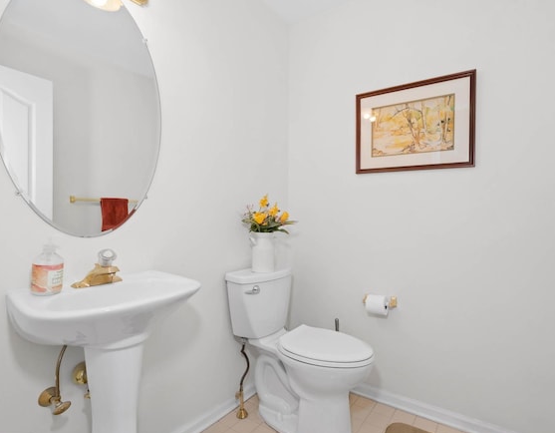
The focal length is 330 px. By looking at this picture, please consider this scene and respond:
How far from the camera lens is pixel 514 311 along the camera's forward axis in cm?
160

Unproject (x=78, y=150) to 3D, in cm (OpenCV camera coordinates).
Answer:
(-75, -25, 121)

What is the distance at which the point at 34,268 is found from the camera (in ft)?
3.35

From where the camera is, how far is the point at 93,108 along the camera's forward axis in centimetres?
125

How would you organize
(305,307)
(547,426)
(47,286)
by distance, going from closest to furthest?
1. (47,286)
2. (547,426)
3. (305,307)

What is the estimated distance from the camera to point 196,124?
5.34ft

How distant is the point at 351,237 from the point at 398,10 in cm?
133

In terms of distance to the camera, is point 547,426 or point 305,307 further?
point 305,307

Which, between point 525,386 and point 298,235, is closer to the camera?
point 525,386

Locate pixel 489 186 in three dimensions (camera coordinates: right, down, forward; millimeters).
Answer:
(1041, -149, 1646)

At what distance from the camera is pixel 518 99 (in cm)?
158

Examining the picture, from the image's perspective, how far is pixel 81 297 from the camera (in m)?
1.08

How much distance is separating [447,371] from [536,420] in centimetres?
38

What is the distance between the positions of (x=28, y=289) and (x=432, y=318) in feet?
6.04

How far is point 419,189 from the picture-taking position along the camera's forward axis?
1827mm

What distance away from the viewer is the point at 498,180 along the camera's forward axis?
5.33ft

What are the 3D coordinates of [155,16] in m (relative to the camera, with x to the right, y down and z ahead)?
(-0.54, -0.88, 1.43)

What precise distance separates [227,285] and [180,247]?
1.23 feet

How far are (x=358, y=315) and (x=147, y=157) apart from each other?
149 centimetres

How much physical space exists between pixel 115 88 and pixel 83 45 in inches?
6.9

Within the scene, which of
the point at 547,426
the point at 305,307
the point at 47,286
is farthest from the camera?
the point at 305,307

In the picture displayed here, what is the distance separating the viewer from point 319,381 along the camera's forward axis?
4.84 ft

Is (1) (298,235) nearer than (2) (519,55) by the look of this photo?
No
